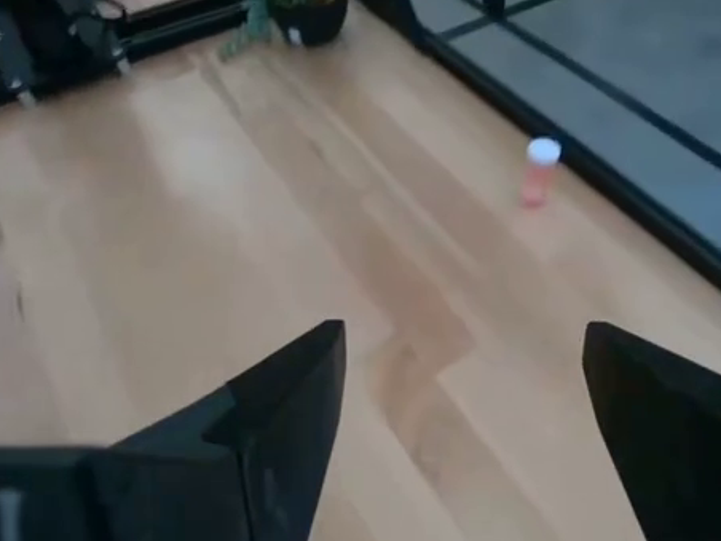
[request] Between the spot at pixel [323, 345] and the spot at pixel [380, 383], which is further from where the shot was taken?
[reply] the spot at pixel [380, 383]
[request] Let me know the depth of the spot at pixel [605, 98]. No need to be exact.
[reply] 1.88m
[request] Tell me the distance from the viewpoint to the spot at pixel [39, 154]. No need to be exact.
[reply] 0.56m
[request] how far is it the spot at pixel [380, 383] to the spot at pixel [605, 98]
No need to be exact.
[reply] 1.90m
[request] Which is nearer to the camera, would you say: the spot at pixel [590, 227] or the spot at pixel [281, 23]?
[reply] the spot at pixel [590, 227]
